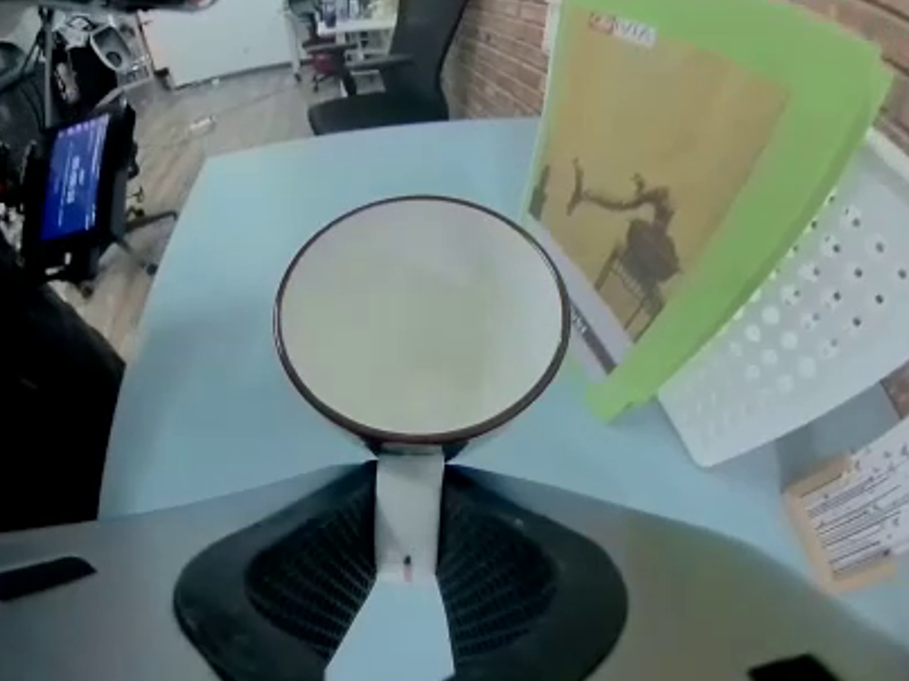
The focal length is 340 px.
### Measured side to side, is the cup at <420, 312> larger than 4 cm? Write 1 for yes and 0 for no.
1

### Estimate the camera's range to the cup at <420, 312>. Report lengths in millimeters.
Looks like 95 mm.

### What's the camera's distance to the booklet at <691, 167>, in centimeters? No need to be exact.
Somewhere near 11 cm.

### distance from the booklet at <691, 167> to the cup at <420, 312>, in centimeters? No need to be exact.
Looks like 13 cm.

